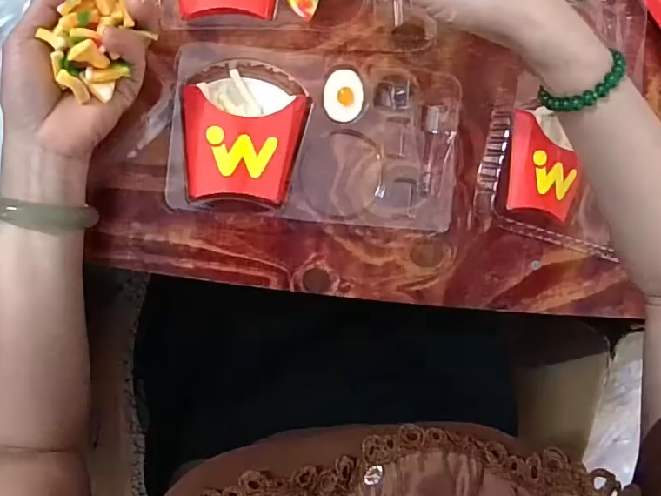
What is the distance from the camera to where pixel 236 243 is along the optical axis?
36.3 cm

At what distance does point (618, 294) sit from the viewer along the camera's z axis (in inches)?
17.66

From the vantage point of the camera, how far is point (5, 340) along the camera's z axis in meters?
0.279

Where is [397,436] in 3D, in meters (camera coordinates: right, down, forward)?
(0.034, 0.095, 0.257)

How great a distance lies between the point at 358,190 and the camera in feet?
1.235

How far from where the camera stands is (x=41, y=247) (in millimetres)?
275

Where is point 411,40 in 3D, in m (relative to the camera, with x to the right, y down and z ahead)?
(0.062, -0.152, 0.371)

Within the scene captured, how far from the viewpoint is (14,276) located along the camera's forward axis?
0.274 meters

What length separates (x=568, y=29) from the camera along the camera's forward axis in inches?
9.31

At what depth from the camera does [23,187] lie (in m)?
0.264

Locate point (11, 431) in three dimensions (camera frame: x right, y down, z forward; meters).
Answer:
(-0.200, 0.122, 0.282)

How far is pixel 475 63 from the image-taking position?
38.8 centimetres
